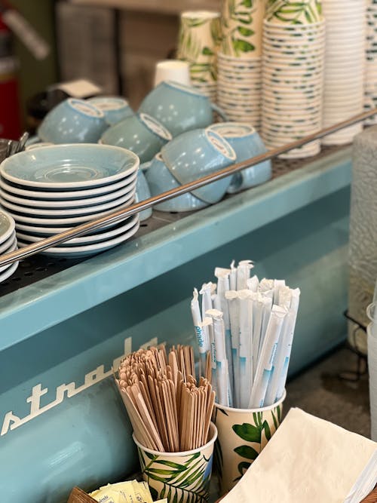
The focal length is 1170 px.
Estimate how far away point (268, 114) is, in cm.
163.4
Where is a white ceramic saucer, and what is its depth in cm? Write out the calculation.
Location: (65, 220)
Opposite edges: (16, 222), (131, 203)
Span in pixels = √((131 − 16)² + (222 − 203)²) = 117 px
Physical span ≈ 13.0 cm
Distance from the camera = focal length × physical span ÷ span in pixels = 1170 × 13.0 ÷ 117 = 130.0 cm
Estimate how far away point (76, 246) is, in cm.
134.0
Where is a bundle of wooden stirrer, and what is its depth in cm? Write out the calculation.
Location: (166, 399)
Opposite edges: (142, 349), (190, 449)
Span in pixels = √((190 − 142)² + (449 − 349)²) = 111 px
Physical span ≈ 12.6 cm
Distance from the camera = focal length × physical span ÷ span in pixels = 1170 × 12.6 ÷ 111 = 132.8 cm
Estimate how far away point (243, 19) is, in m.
1.643
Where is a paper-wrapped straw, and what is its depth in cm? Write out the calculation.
Location: (225, 312)
Opposite edges: (221, 268), (231, 389)
Span in pixels = √((231 − 221)² + (389 − 268)²) = 121 px
Physical span ≈ 14.2 cm
Distance from the camera = focal length × physical span ÷ span in pixels = 1170 × 14.2 ÷ 121 = 137.3 cm
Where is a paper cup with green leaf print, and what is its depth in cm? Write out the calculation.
Location: (242, 438)
Opposite edges: (221, 493), (284, 391)
Span in pixels = √((284 − 221)² + (493 − 391)²) = 120 px
Physical span ≈ 14.3 cm
Distance from the camera = focal length × physical span ÷ span in pixels = 1170 × 14.3 ÷ 120 = 139.4 cm
